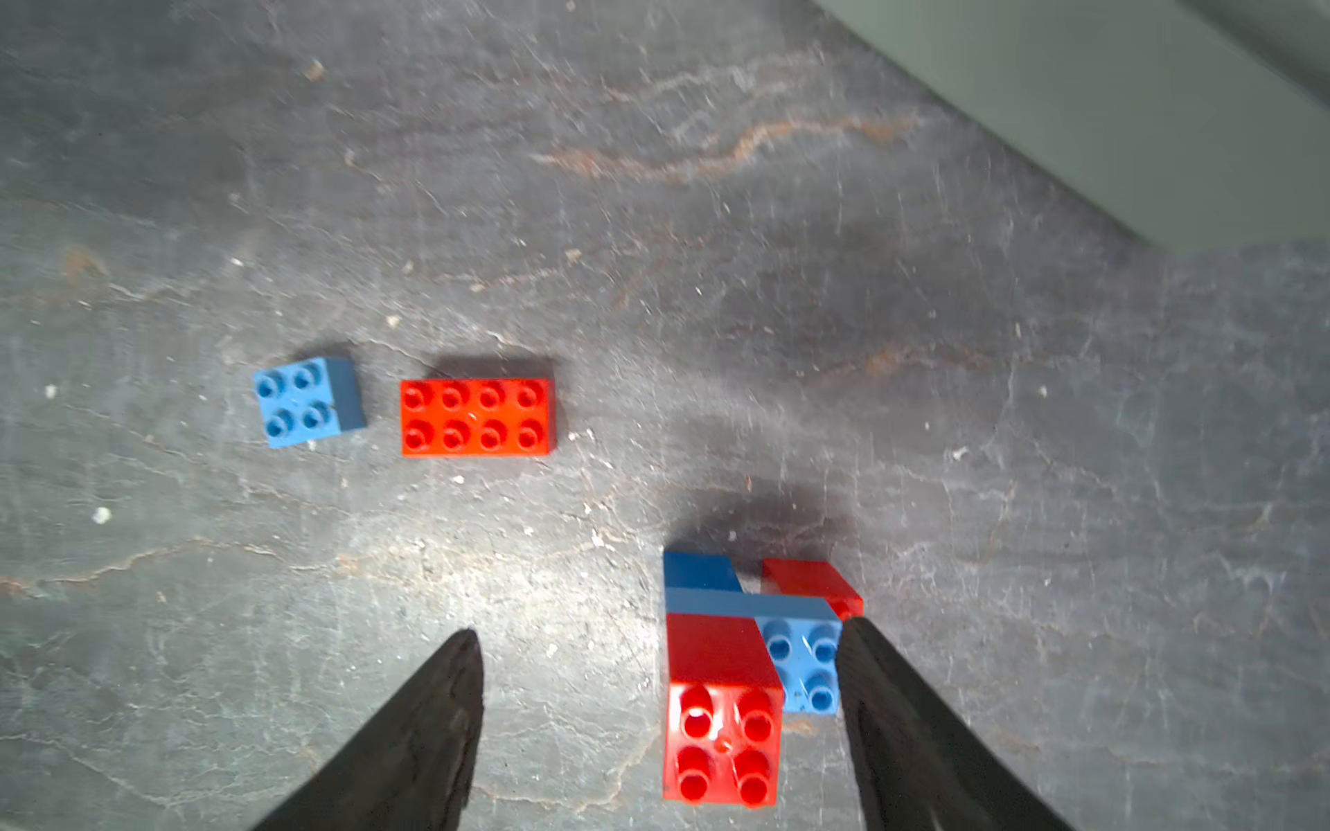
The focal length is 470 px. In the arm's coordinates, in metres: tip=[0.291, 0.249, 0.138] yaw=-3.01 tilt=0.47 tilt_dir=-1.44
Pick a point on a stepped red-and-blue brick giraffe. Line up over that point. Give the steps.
Stepped red-and-blue brick giraffe: pixel (720, 662)
Where the gripper would land: (657, 518)
Gap right in the picture ~ 0.018 m
Gap up in the picture ~ -0.021 m
Picture right, in the arm's axes = (cos(yaw), sin(yaw)) = (cos(-3.01), sin(-3.01)) = (-0.991, -0.131)
Picture up, in the arm's axes = (-sin(yaw), cos(yaw)) = (0.131, -0.991)
Move = gap right * picture right + gap up * picture up = 0.018 * (-0.991, -0.131) + (-0.021) * (0.131, -0.991) = (-0.021, 0.018) m
Goal = tip + move = (0.291, 0.249) + (-0.021, 0.018) = (0.270, 0.267) m
Distance to move = sqrt((-0.021)**2 + 0.018**2) = 0.028 m
Lined up before the move (within 0.02 m)? 0.028 >= 0.02, so no
